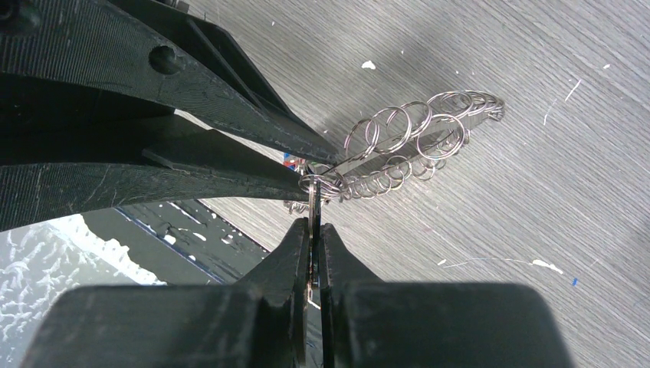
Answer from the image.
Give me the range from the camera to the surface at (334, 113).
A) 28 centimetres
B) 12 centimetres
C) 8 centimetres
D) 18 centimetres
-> A) 28 centimetres
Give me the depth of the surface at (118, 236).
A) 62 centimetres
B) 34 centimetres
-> B) 34 centimetres
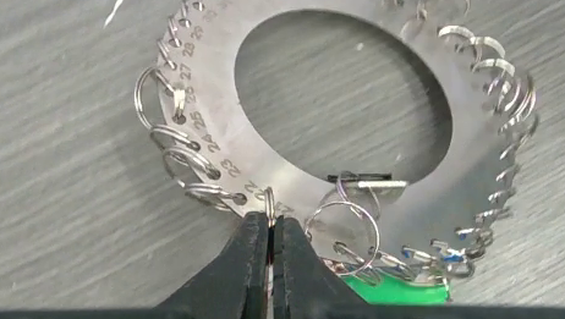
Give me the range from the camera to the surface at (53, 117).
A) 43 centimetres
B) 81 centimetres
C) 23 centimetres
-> C) 23 centimetres
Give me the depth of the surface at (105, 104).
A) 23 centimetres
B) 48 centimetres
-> A) 23 centimetres
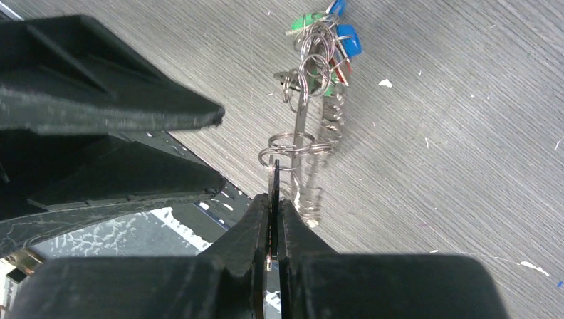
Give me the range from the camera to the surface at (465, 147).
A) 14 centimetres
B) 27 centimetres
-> B) 27 centimetres
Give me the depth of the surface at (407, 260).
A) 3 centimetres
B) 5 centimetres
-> A) 3 centimetres
